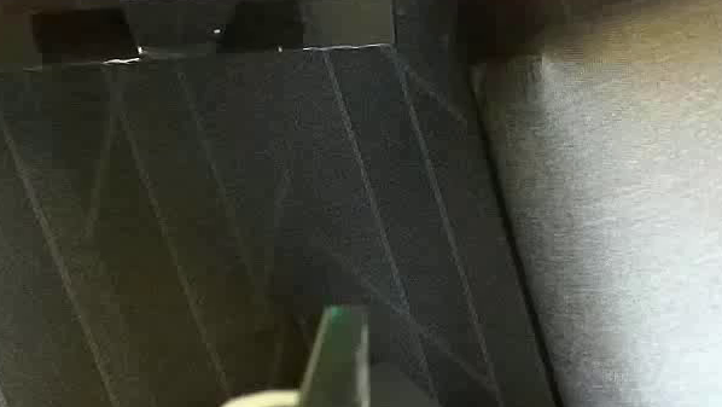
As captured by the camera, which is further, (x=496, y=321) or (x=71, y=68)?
(x=496, y=321)

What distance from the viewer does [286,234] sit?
1.486 meters

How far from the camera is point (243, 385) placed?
4.894 ft

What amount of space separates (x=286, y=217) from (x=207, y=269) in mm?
154

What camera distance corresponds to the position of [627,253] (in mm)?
1141

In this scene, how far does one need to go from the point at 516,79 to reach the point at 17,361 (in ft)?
2.888

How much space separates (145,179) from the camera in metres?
1.430

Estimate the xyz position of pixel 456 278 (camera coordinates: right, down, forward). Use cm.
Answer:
(17.2, 13.3, 155.9)

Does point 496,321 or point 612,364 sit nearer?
point 612,364

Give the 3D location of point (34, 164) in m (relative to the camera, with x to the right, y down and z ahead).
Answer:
(-0.492, -0.057, 1.397)

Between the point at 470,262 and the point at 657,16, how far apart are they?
58.7cm

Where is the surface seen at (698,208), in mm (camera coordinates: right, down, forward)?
(437, 6, 1115)

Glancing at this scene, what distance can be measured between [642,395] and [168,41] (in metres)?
0.824

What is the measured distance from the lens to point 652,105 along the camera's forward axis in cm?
109.3

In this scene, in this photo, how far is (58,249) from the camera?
141.6 cm

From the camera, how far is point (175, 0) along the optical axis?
1267 mm

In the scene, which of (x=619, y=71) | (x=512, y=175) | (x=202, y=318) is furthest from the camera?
(x=202, y=318)

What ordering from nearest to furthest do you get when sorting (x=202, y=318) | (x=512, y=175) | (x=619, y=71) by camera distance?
(x=619, y=71) < (x=512, y=175) < (x=202, y=318)

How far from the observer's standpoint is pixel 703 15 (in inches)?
44.19

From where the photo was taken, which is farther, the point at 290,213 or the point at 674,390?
the point at 290,213

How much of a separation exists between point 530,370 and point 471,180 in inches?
14.64

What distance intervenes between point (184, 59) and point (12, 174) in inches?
12.20

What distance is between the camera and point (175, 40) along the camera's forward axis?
128.3cm
